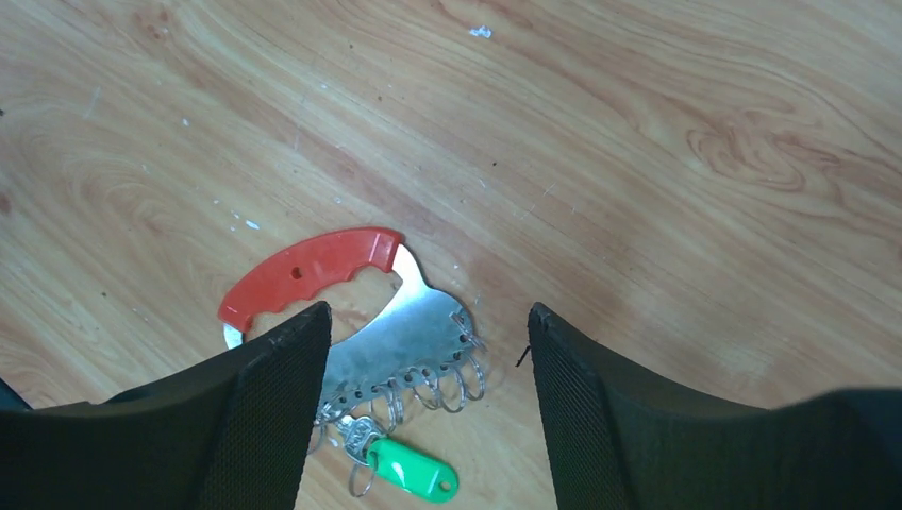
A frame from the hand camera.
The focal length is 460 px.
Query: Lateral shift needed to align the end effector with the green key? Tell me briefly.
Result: About 1.1 centimeters to the left.
